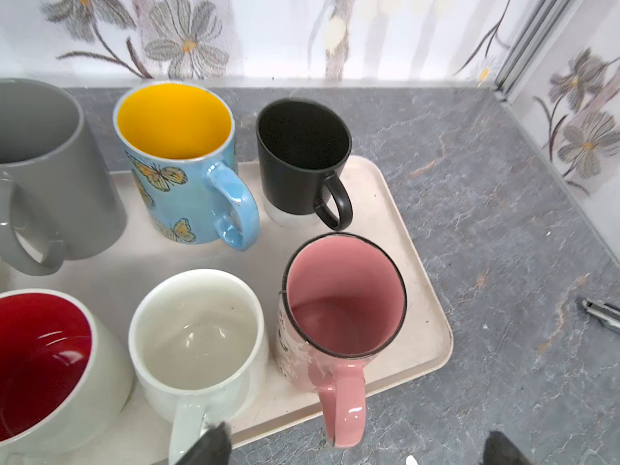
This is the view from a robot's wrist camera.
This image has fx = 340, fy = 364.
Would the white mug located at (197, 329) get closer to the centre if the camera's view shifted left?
yes

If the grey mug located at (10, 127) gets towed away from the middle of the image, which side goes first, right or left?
left

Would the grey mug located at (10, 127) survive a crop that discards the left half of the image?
no

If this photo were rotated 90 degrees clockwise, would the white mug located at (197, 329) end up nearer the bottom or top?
top

